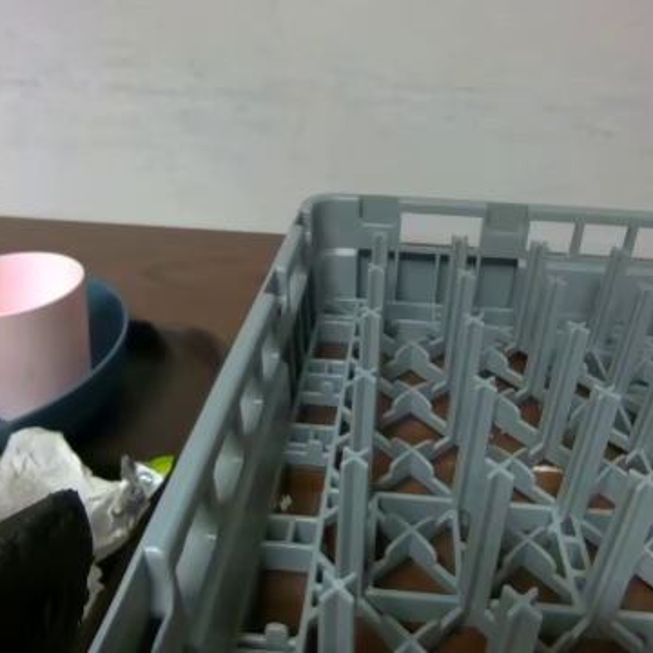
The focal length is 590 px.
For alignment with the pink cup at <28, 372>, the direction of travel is left.
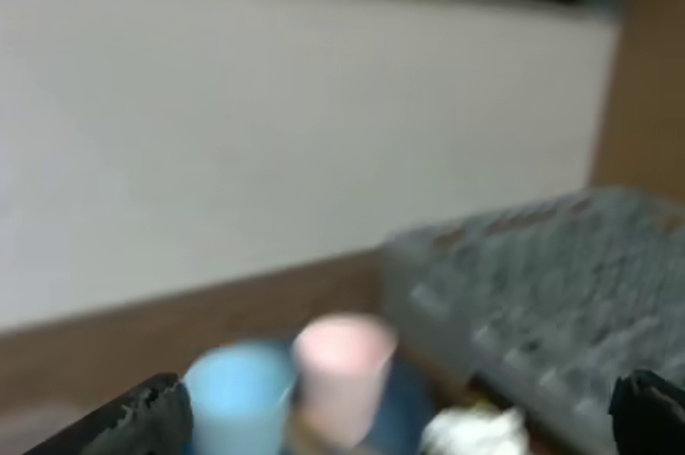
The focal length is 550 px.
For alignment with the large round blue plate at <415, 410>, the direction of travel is right.
